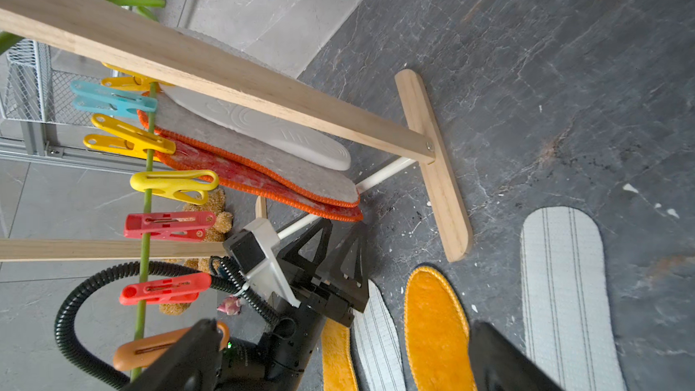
Aligning the TCP with the white insole at (564, 293) requires a shift to the right.
To line up with the yellow clip at (170, 183), the gripper must shift left.
The fingertips would come level with the yellow clip at (170, 183) after a forward move of 12.7 centimeters.
